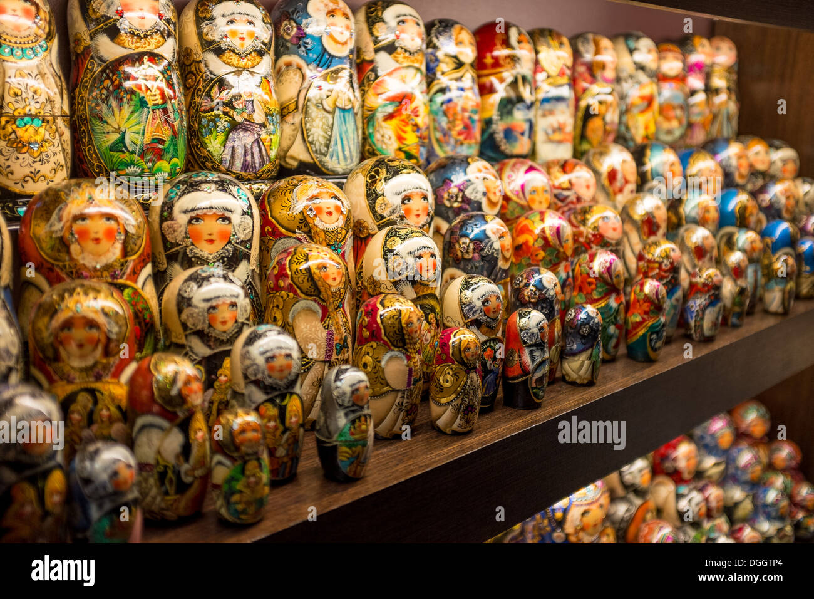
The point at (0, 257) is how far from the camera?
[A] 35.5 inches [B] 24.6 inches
B
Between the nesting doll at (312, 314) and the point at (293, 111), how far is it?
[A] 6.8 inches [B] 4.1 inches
A
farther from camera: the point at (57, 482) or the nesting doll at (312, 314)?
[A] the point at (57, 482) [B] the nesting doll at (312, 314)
B
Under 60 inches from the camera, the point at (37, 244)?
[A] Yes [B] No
A
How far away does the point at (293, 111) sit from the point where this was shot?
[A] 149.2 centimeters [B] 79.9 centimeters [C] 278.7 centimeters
B
